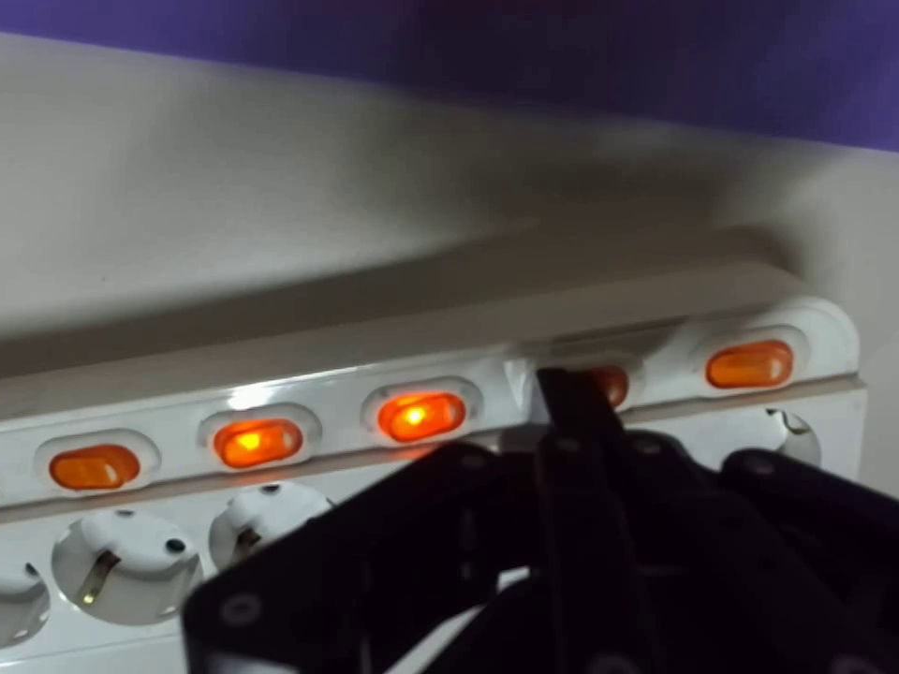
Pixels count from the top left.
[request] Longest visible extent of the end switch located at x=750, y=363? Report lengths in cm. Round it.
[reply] 2 cm
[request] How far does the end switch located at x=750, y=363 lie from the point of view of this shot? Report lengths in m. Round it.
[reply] 0.17 m
